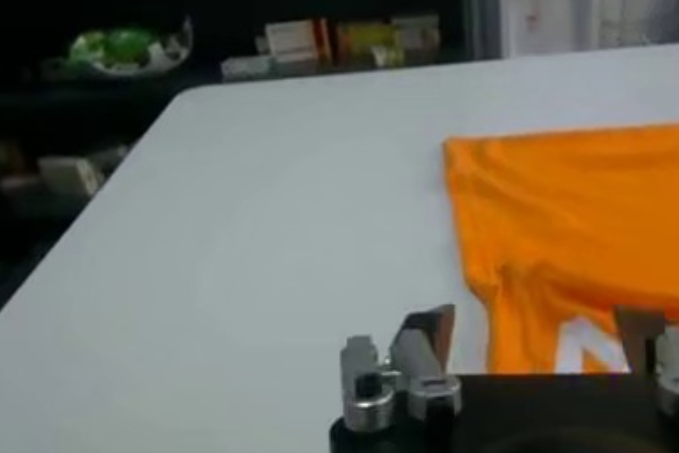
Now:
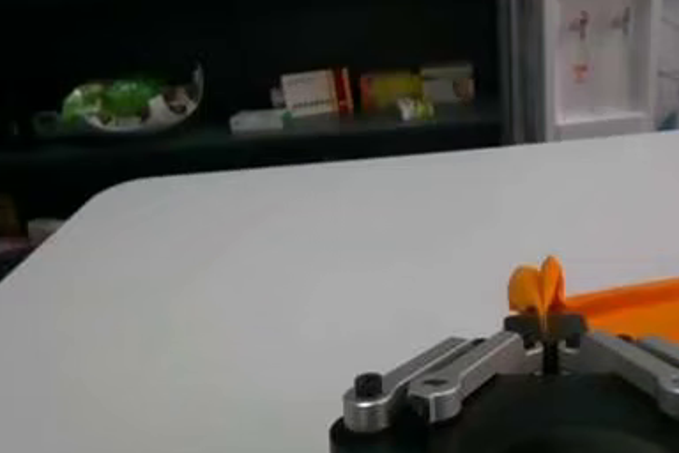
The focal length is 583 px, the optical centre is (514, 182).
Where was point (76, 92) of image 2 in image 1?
[81, 40]
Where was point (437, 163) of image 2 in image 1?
[406, 74]
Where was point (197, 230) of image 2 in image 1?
[253, 113]
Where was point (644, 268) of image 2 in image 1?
[527, 124]
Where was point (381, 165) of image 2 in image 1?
[368, 76]
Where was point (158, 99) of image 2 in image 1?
[156, 46]
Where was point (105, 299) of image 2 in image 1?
[210, 145]
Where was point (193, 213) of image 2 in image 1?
[247, 104]
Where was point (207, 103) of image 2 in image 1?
[196, 52]
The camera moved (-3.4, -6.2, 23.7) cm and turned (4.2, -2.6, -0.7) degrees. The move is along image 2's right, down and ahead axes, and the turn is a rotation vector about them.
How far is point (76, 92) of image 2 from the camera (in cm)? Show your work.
Match in image 1: (81, 40)
Lens distortion: small
Without the rotation = (81, 40) rotated by (-4.2, 2.6, 0.7) degrees = (128, 83)
Shift in x = 128 − 76 = 52 px
Pixels from centre = 128 − 514 = -386 px
Depth = (focal length × move right − pixels from centre × move ahead) / shift = (583 × (-3.4) − (-386) × 23.7) / 52 = (-1982.2 − (-9148.2)) / 52 = 7166 / 52 = 137.8 cm
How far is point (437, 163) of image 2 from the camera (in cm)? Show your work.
Match in image 1: (406, 74)
Lens distortion: small
Without the rotation = (406, 74) rotated by (-4.2, 2.6, 0.7) degrees = (435, 117)
Shift in y = 117 − 163 = -46 px
Pixels from centre = 117 − 182 = -65 px
Depth = (focal length × move down − pixels from centre × move ahead) / shift = (583 × (-6.2) − (-65) × 23.7) / (-46) = (-3614.6 − (-1540.5)) / (-46) = -2074.1 / (-46) = 45.1 cm
